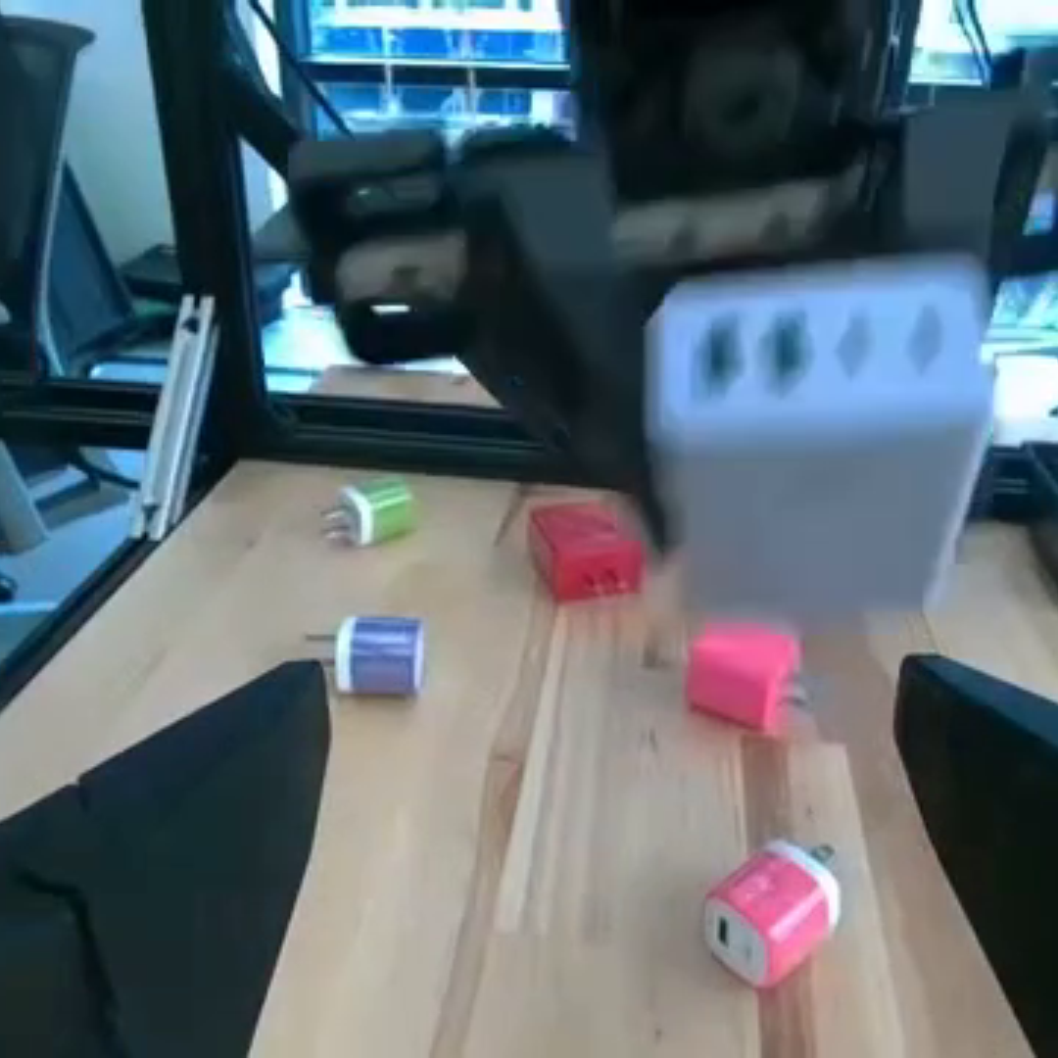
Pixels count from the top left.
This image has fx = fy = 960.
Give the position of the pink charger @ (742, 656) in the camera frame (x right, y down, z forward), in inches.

(3.3, 2.2, 16.0)

